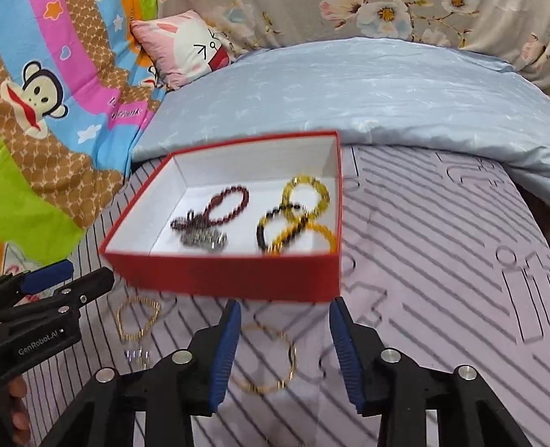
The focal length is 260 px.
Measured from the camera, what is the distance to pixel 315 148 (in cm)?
30.5

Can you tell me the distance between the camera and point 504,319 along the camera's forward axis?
148mm

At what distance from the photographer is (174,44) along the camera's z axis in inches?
29.34

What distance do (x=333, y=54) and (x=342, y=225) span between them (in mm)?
776

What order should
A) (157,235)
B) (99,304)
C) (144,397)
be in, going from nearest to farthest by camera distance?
1. (144,397)
2. (99,304)
3. (157,235)

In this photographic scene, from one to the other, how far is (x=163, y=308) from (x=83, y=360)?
0.400 ft

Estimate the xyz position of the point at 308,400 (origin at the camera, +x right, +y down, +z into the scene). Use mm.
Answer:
(23, 124, 156)

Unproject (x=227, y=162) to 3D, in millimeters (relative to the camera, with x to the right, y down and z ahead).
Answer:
(-62, -80, 341)

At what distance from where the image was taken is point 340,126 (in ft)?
1.187

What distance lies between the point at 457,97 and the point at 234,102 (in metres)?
0.479

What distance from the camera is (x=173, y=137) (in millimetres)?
461

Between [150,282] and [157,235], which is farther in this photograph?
[157,235]

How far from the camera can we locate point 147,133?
0.531 meters

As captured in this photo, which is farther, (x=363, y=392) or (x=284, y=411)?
(x=284, y=411)

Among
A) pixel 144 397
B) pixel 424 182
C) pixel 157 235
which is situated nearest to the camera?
pixel 144 397

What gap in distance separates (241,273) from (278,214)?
11.6 cm

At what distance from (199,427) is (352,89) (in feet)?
1.895

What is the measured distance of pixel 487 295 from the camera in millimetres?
169

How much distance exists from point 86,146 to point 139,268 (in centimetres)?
42.2

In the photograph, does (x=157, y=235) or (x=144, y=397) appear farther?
(x=157, y=235)

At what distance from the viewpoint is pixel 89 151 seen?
44.9cm

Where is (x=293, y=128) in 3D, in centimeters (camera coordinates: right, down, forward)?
(2.6, -14.4, 38.3)

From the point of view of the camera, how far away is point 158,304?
0.788ft
